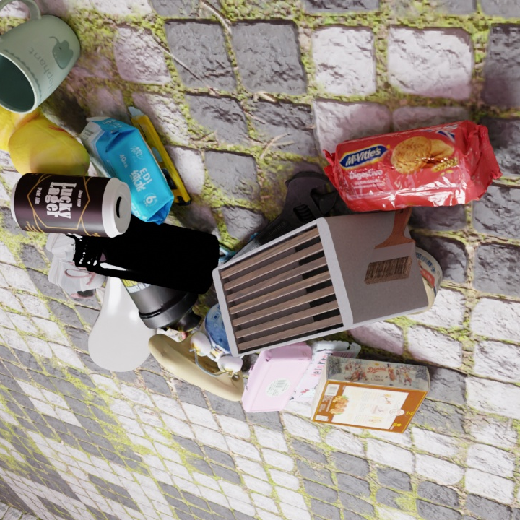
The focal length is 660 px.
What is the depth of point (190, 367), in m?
1.033
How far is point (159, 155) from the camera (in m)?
0.856
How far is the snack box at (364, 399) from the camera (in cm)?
97.4
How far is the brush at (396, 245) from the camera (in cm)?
67.5
